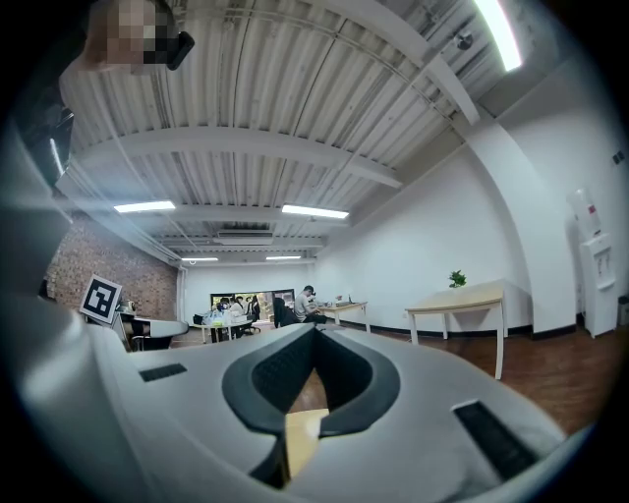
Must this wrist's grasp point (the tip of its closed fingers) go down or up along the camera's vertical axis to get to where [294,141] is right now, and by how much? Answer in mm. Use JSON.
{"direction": "up", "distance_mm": 1355}

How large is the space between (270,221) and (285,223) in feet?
2.909

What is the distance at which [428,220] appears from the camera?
2.026 metres

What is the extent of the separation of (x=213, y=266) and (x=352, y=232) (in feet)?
15.290

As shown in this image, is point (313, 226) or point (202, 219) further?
point (313, 226)

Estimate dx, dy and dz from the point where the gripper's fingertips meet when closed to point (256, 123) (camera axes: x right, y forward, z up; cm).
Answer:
(-66.1, 123.5, 149.6)

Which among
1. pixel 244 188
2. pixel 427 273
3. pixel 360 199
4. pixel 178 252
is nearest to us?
pixel 427 273

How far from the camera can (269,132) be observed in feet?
4.847

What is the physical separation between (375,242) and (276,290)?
3657mm

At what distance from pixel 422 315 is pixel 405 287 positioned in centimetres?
58.1

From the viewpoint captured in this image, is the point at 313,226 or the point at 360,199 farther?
the point at 313,226

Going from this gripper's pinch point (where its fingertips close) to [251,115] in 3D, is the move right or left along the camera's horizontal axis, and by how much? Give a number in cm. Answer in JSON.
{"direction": "left", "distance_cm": 68.9}

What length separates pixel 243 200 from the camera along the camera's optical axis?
2.698 metres

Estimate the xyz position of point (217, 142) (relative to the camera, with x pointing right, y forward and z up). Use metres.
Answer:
(-1.029, 1.223, 1.134)

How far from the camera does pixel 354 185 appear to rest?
8.964 feet

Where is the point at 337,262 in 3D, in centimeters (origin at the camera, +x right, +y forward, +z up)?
(70.6, 450.1, -41.4)

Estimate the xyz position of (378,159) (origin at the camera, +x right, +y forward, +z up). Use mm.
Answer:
(1053, 2115, 1467)

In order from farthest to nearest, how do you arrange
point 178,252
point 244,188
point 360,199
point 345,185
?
point 178,252, point 360,199, point 345,185, point 244,188

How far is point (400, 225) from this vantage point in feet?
8.263

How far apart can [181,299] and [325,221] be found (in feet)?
17.375

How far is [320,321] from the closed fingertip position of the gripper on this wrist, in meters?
2.877

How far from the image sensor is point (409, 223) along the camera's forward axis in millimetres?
2352

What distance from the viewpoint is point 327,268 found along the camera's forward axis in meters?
5.023

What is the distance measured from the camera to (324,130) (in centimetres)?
160.2

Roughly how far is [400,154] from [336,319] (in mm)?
3020

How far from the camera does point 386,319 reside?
280.0cm
